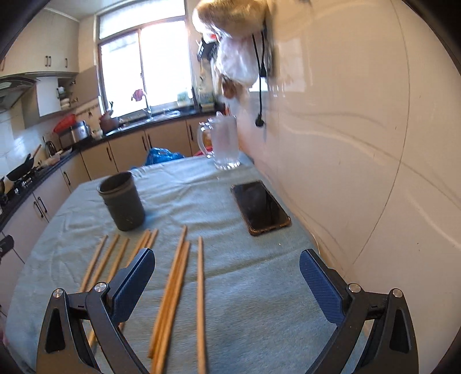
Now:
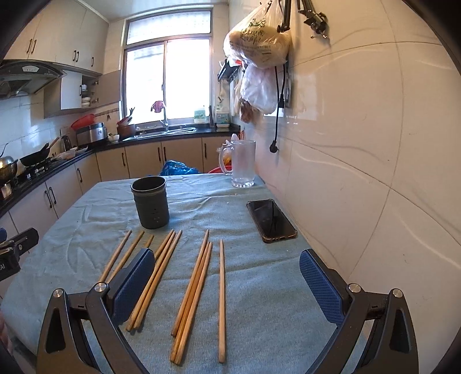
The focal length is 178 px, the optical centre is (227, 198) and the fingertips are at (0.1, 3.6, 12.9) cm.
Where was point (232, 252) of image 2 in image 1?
[213, 251]
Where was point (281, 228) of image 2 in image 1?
[271, 215]
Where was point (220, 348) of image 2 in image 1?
[200, 372]
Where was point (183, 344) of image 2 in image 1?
[161, 366]
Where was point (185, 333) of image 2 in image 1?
[162, 354]
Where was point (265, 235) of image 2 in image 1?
[252, 227]
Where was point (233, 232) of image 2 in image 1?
[215, 225]
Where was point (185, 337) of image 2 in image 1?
[163, 359]
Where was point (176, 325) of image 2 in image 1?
[152, 346]
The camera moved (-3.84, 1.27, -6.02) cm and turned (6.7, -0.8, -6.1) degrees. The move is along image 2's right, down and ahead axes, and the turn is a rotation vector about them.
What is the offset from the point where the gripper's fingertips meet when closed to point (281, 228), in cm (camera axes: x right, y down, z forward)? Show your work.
In image 1: (271, 215)
Lens distortion: small
With the camera's turn undone = (271, 215) rotated by (-6.7, 0.8, 6.1) degrees = (271, 241)
Disparity in y = 241 − 228 = 13 px
Pixels from centre = 241 − 198 = 43 px
Depth = (focal length × move down − pixels from centre × move ahead) / disparity = (178 × 1.27 − 43 × (-6.02)) / 13 = (226.06 − (-258.86)) / 13 = 484.92 / 13 = 37.3 cm
Right of the camera ≈ 11.9 cm
Down from the camera ≈ 6.4 cm
From the fingertips = (right, down, depth) − fingertips = (11.9, 6.4, 37.3) − (0.1, 3.6, 12.9) = (11.8, 2.8, 24.4) cm
Between the fingers? no
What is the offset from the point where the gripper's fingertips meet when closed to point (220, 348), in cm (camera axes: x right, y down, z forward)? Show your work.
In image 1: (200, 372)
Lens distortion: too large to triangulate
Depth ≈ 15.4 cm
Right of the camera ≈ -0.8 cm
Down from the camera ≈ 17.8 cm
From the fingertips = (right, down, depth) − fingertips = (-0.8, 17.8, 15.4) − (0.1, 3.6, 12.9) = (-0.9, 14.2, 2.5) cm
Between the fingers? no
